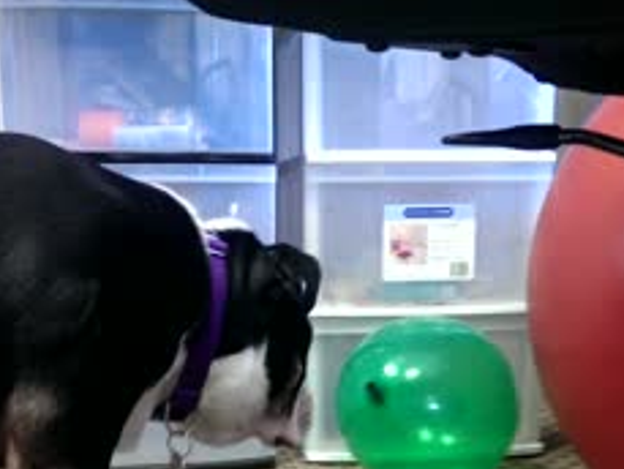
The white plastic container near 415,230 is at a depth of 8 ft.
